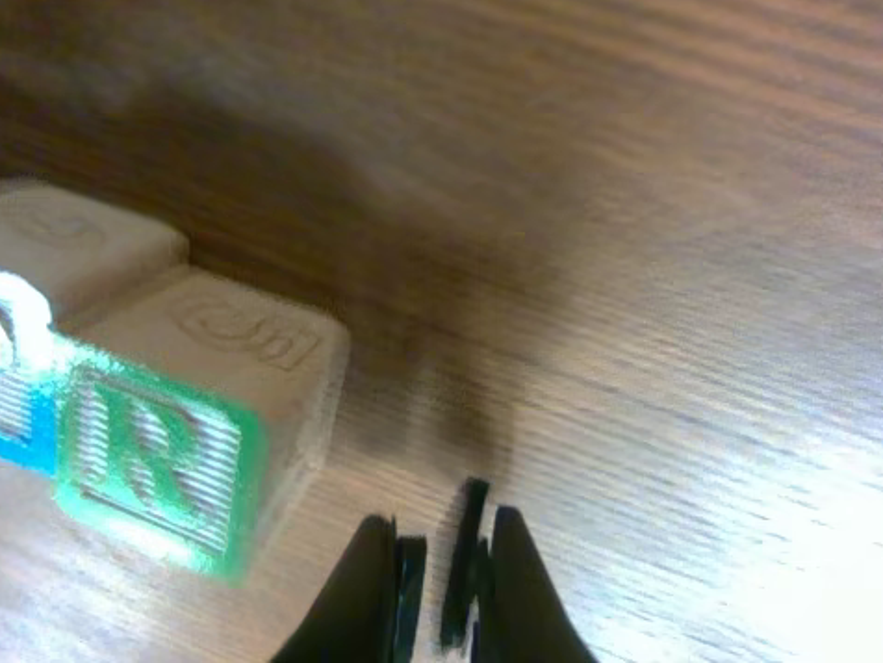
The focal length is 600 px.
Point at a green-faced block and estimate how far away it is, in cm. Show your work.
Position in the image: (160, 468)
Opposite edges: (61, 426), (254, 502)
Size in the image = sqrt((254 - 61)^2 + (502 - 426)^2) = 207 px
Actual size ≈ 2.9 cm
Depth = focal length * actual size / size in the image = 600 * 2.9 / 207 = 8.4 cm
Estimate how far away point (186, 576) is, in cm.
13.3
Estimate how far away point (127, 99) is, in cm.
9.4
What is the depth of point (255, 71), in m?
0.087
